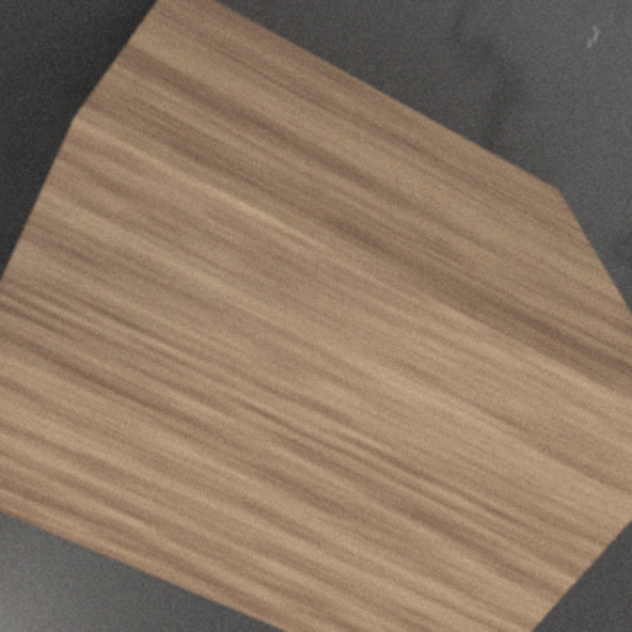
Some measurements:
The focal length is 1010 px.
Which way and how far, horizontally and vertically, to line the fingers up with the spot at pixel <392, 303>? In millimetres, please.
Right: 3 mm / up: 4 mm
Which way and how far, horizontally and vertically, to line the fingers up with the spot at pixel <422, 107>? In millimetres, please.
Right: 15 mm / up: 0 mm
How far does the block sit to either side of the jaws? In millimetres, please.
Left: 5 mm
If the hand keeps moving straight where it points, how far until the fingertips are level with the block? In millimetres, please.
27 mm
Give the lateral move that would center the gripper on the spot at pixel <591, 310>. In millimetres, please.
Right: 30 mm
